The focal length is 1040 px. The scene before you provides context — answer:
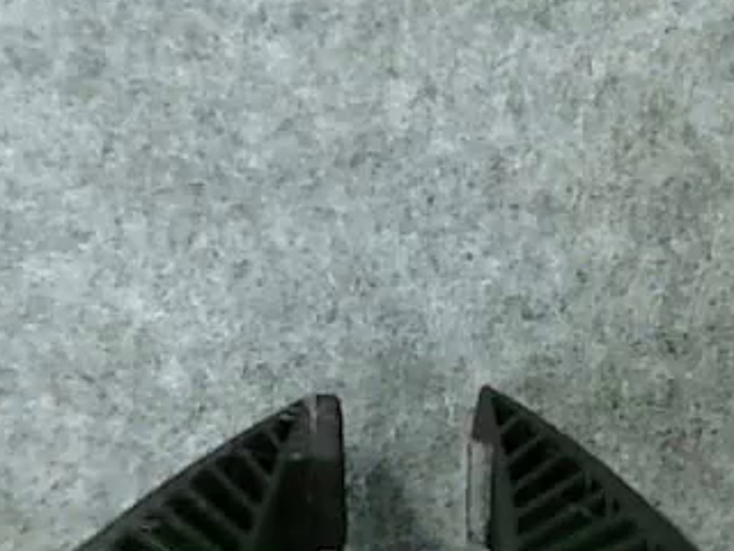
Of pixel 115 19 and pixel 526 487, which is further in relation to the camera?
pixel 115 19

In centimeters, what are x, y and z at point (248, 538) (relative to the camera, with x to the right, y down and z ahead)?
(-1.1, 2.5, 10.0)

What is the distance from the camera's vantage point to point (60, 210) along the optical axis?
0.466ft

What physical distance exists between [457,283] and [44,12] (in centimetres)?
6.7

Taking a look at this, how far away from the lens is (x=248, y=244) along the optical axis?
0.466 ft

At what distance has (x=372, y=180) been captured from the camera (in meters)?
0.142

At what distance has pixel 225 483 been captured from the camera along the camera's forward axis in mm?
108

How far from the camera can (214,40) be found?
0.142m

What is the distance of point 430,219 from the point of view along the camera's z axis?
0.466 feet

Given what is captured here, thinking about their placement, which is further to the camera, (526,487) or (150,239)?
(150,239)

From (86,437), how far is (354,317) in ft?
0.130

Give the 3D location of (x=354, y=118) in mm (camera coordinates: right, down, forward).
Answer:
(-2, -22, 143)

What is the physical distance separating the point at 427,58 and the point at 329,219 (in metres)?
0.026

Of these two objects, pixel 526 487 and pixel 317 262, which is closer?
pixel 526 487

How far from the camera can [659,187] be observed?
0.141 meters

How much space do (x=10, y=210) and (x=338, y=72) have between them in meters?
0.049

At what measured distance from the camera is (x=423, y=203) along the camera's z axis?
0.466 feet

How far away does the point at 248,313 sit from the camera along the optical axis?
14.1 centimetres

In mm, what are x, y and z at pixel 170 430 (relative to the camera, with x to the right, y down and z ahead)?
(-26, 21, 141)

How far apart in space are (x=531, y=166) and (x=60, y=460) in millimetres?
75
